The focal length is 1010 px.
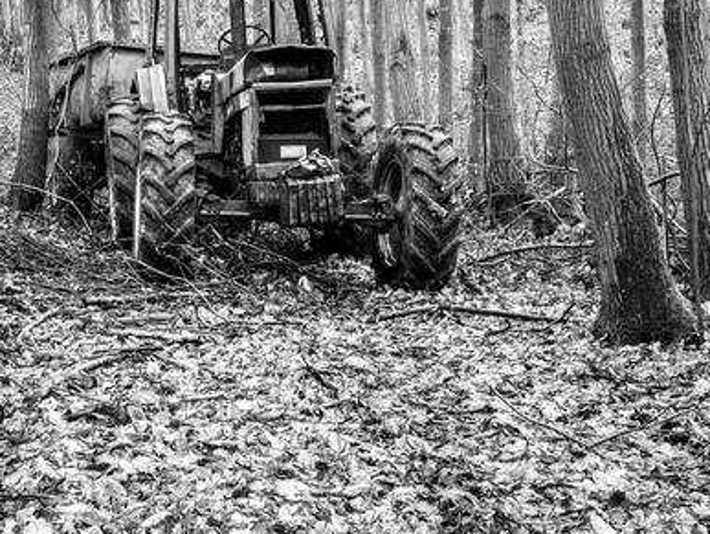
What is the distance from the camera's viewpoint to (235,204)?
25.0ft

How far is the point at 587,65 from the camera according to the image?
5779 mm

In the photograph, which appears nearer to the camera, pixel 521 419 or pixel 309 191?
pixel 521 419

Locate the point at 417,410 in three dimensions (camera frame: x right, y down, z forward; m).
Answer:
(0.30, 0.70, 5.09)

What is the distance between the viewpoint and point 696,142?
625cm

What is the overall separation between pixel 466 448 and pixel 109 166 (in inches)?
194

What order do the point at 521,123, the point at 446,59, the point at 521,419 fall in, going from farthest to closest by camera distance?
1. the point at 521,123
2. the point at 446,59
3. the point at 521,419

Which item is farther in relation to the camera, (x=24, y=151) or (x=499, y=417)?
(x=24, y=151)

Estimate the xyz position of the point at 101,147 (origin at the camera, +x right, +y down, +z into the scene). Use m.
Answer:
(-2.66, -1.25, 10.45)

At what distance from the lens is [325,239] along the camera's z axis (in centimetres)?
895

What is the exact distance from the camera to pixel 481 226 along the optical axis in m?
10.5

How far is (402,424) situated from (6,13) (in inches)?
928

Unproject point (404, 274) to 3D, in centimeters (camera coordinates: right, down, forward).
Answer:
(37, 5, 771)

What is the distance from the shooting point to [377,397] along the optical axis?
523 centimetres

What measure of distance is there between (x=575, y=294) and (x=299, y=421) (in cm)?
341

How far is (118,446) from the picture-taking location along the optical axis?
430 cm

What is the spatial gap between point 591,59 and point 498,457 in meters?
2.46

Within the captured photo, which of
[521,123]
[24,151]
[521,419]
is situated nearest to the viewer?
[521,419]

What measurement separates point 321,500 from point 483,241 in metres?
6.07

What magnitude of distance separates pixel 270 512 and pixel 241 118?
173 inches

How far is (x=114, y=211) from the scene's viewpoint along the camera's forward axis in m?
8.33

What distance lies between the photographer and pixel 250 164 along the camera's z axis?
745cm

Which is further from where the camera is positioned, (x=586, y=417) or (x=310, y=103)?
(x=310, y=103)
